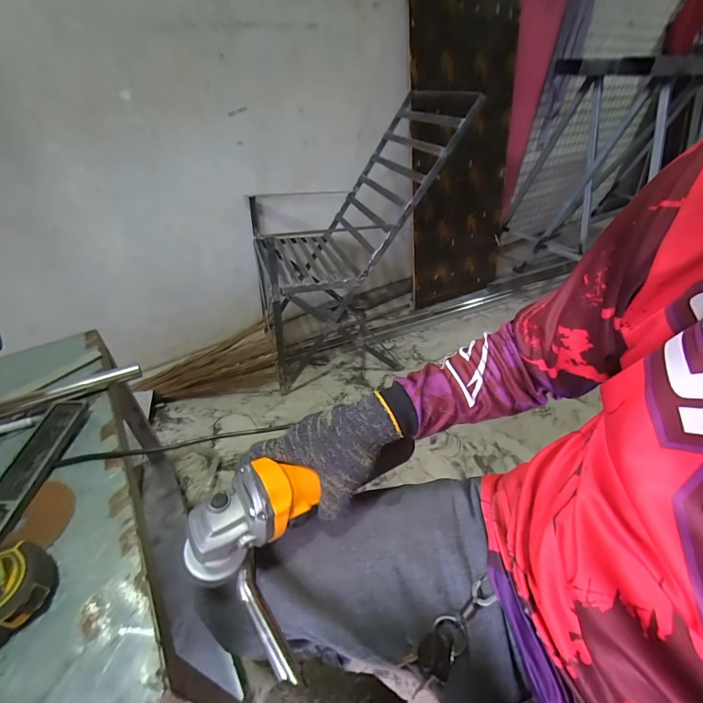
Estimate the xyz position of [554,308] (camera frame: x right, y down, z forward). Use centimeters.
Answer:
(19.1, -4.0, 32.9)

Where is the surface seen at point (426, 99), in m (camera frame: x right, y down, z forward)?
(0.253, -0.847, 1.177)

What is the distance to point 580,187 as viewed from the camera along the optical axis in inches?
61.66

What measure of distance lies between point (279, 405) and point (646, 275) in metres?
1.123

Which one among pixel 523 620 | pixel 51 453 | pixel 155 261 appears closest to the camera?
pixel 523 620

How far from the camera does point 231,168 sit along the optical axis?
44.52 inches

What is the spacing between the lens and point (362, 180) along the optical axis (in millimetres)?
1341

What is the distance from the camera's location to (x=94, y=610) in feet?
1.065

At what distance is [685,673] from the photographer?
0.193 m

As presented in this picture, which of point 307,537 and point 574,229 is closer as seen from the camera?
point 307,537

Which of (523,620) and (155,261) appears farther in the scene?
(155,261)

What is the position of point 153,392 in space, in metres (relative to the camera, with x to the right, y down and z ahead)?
(-0.671, 0.140, 1.186)

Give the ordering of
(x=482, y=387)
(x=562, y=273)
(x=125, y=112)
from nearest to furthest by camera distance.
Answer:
(x=482, y=387) < (x=125, y=112) < (x=562, y=273)

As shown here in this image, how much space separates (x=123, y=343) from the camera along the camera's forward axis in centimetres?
126.3

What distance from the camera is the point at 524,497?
0.354m

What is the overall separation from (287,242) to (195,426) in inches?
28.56

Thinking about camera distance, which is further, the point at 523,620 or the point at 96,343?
the point at 96,343

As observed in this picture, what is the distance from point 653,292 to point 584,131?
261.2 centimetres

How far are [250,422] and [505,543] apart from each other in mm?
964

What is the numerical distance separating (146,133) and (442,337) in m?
1.242

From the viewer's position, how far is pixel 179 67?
103.0 centimetres

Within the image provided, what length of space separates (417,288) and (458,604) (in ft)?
4.776

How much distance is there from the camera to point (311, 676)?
0.937 feet
